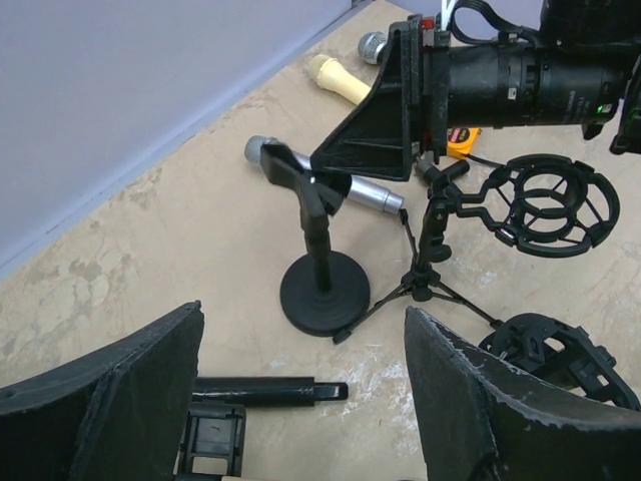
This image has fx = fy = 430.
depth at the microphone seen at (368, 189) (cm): 56.9
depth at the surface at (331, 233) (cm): 57.4
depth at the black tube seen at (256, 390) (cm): 45.1
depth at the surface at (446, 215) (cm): 36.0
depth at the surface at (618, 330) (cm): 48.4
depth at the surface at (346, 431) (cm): 45.3
